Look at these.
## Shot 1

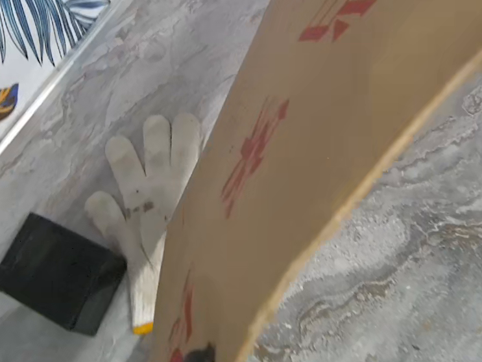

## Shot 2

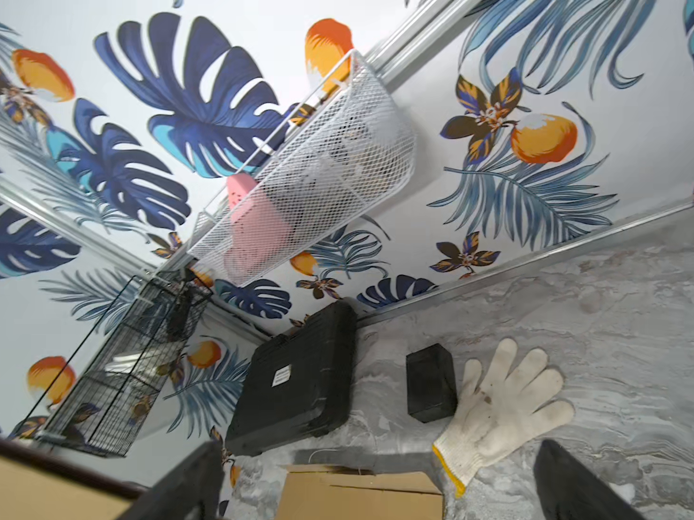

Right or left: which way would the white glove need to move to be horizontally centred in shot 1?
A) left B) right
B) right
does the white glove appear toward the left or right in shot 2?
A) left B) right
B) right
